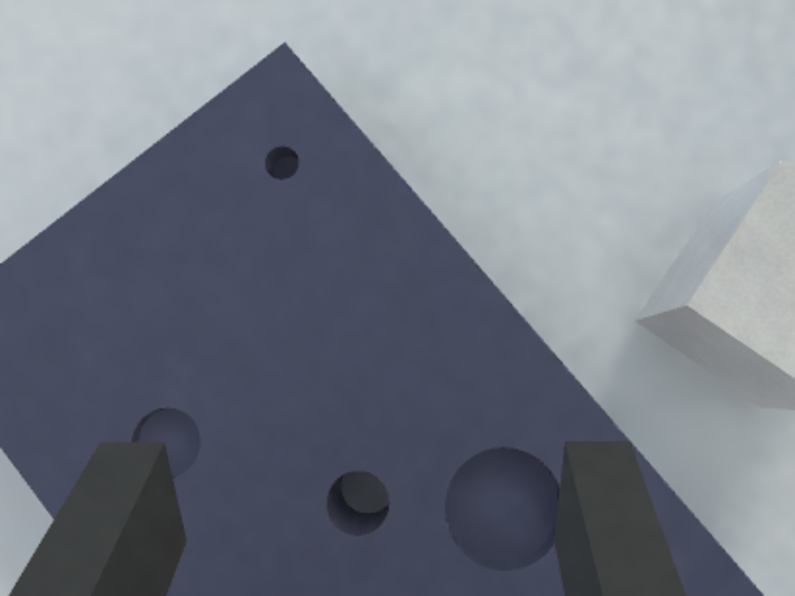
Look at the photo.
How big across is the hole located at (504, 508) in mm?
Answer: 27
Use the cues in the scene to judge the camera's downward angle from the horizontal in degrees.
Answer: 83
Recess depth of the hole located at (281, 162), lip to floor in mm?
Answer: 8
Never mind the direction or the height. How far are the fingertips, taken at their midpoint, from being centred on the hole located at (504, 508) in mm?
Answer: 29
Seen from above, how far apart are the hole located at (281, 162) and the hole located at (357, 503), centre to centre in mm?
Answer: 81
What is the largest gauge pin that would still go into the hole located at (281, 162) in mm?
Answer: 8
